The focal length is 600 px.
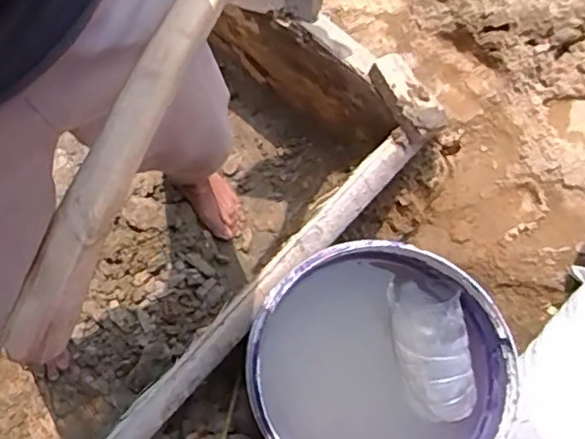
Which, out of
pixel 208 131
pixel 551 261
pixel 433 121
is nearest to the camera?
pixel 208 131

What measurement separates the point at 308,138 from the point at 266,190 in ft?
0.43

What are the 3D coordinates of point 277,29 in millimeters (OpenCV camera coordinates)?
(-33, -315, 1017)

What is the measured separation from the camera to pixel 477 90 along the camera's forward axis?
1.13m

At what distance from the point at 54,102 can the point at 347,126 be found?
2.535 feet

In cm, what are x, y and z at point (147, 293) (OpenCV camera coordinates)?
(-26.7, 13.5, 105.1)

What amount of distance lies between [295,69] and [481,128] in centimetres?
33.7

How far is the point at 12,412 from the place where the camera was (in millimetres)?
1015

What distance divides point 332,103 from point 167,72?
71.9 centimetres

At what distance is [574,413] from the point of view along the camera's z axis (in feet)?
2.63

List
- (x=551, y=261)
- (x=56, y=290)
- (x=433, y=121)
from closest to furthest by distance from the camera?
1. (x=56, y=290)
2. (x=433, y=121)
3. (x=551, y=261)

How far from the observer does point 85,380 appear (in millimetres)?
1053

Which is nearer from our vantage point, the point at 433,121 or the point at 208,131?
the point at 208,131

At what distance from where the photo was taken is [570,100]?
1.11 metres

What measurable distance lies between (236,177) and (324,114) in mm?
214

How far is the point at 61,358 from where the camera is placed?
3.440 feet

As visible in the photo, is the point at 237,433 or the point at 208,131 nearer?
the point at 208,131

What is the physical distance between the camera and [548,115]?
43.41 inches

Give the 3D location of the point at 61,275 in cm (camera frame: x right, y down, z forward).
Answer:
(-13.8, 3.3, 33.6)

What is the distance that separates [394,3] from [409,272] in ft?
1.96

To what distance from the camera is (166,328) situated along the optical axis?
1.05 meters

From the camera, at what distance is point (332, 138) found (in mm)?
1198

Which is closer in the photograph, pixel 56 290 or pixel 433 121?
pixel 56 290
